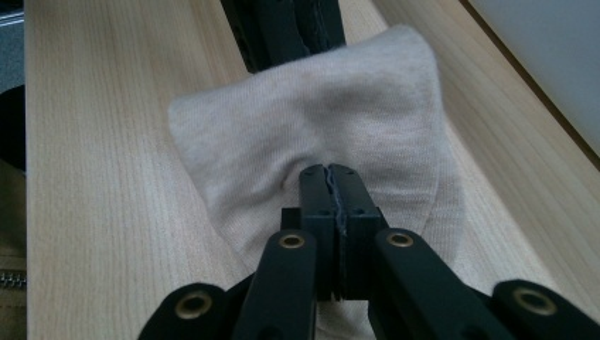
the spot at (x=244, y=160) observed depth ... 8 centimeters
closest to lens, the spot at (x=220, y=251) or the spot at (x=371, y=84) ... the spot at (x=371, y=84)
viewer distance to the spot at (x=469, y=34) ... 16 centimeters
